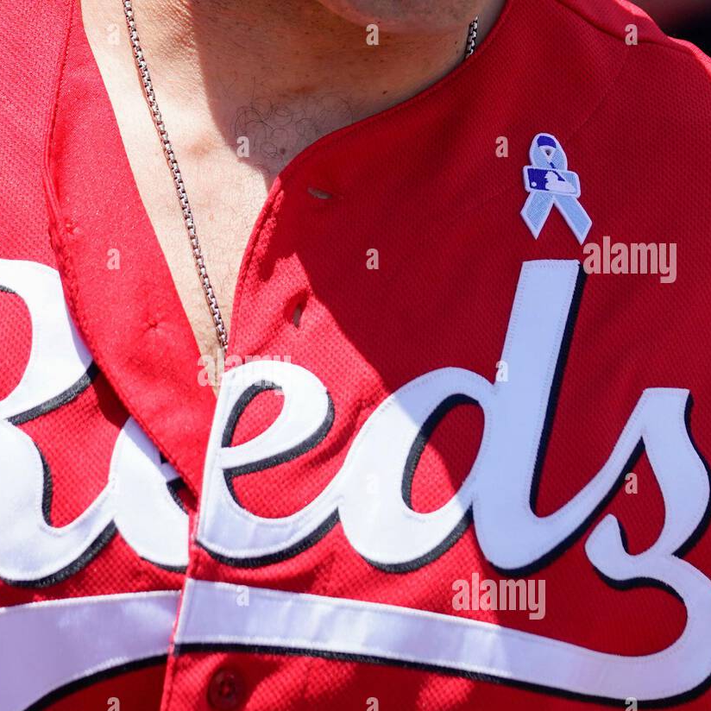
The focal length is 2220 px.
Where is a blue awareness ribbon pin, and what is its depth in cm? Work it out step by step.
Position in the image: (553, 189)
Edge pixels: (537, 135), (580, 242)
Apparent size = √((580 − 537)² + (242 − 135)²) = 115 px
True size ≈ 4.3 cm
Depth = focal length × true size ÷ apparent size = 2220 × 4.3 ÷ 115 = 83.0 cm
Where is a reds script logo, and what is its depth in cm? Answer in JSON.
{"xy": [229, 530], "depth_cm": 76.6}
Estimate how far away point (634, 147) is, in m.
0.85
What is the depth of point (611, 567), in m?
0.79
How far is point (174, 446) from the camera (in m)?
0.77
